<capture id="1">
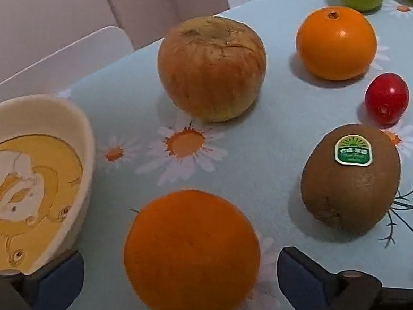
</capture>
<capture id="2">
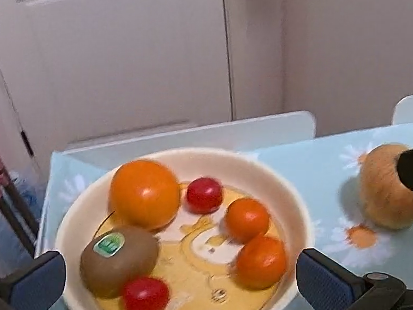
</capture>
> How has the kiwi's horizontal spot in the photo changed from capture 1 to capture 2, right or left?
left
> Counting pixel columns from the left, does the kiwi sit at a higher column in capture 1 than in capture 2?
yes
